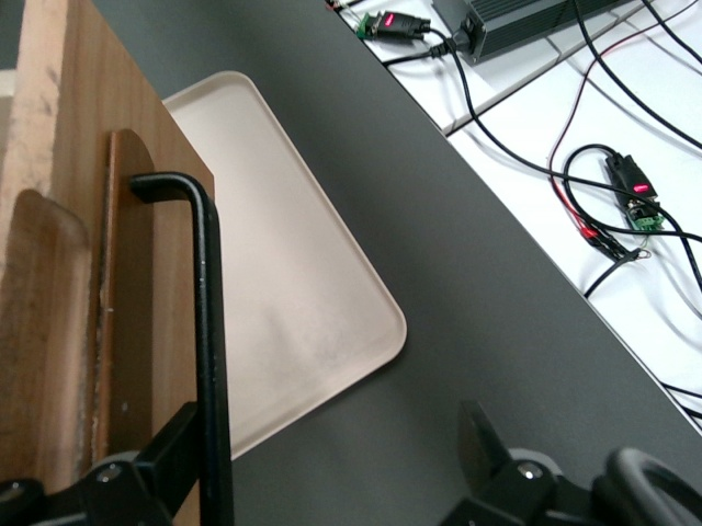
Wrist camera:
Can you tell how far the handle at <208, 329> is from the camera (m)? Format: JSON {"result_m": 0.135}
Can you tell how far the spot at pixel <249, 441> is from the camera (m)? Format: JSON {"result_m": 0.396}
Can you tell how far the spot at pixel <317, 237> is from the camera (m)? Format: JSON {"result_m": 0.452}
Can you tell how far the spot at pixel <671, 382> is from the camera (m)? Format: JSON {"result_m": 0.396}
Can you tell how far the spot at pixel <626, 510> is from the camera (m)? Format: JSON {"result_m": 0.082}
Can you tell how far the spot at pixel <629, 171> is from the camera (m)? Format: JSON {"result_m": 0.445}
